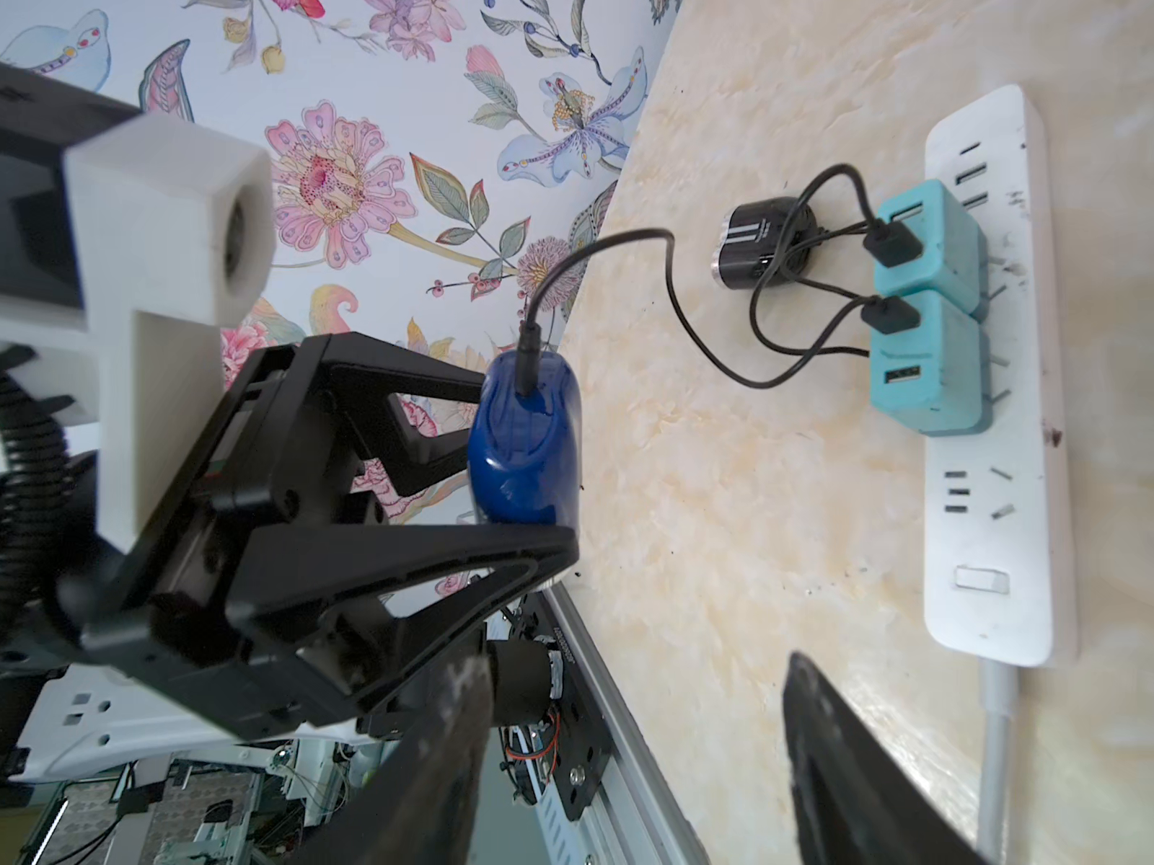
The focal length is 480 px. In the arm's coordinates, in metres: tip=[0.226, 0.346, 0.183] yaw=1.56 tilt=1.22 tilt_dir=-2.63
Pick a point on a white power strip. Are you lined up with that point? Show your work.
White power strip: at (1001, 581)
Spot straight below the gripper: (991, 695)
Error right in the picture ≈ 0.020 m
Error up in the picture ≈ 0.033 m
Picture right, in the arm's axes = (cos(yaw), sin(yaw)) = (cos(1.56), sin(1.56)) = (0.011, 1.000)
Picture up, in the arm's axes = (-sin(yaw), cos(yaw)) = (-1.000, 0.011)
Move = error right × picture right + error up × picture up = 0.020 × (0.011, 1.000) + 0.033 × (-1.000, 0.011) = (-0.033, 0.020) m
Target = tip + move = (0.226, 0.346) + (-0.033, 0.020) = (0.193, 0.366) m
Length of the move = √((-0.033)² + 0.020²) = 0.039 m
Lined up (within 0.02 m)? 0.039 ≥ 0.02, so no
